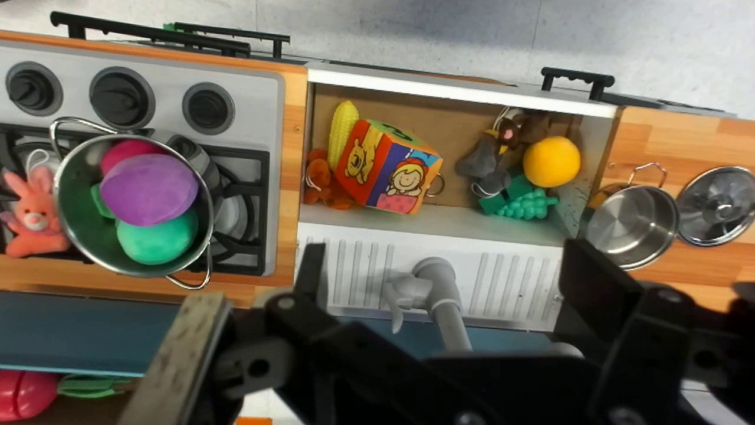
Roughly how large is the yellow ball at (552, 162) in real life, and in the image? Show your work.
True size ≈ 5.9 cm
Edges: (547, 137), (557, 186)
Size in the image = √((557 - 547)² + (186 - 137)²) = 50 px
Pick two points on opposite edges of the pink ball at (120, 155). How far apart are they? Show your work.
True size ≈ 5.4 cm
Edges: (100, 162), (152, 144)
Size in the image = √((152 - 100)² + (162 - 144)²) = 55 px
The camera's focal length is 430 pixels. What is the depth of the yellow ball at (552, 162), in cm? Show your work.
Distance from the camera = focal length × true size / size in the image = 430 × 5.9 / 50 = 50.7 cm
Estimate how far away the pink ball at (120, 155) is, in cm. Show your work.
Distance from the camera = focal length × true size / size in the image = 430 × 5.4 / 55 = 42.2 cm
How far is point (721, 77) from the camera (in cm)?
101.2
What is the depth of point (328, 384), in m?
0.09
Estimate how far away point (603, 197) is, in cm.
47.0
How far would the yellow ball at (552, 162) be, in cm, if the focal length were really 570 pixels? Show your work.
Distance from the camera = focal length × true size / size in the image = 570 × 5.9 / 50 = 67.3 cm
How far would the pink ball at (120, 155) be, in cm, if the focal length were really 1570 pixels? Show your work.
Distance from the camera = focal length × true size / size in the image = 1570 × 5.4 / 55 = 154.1 cm
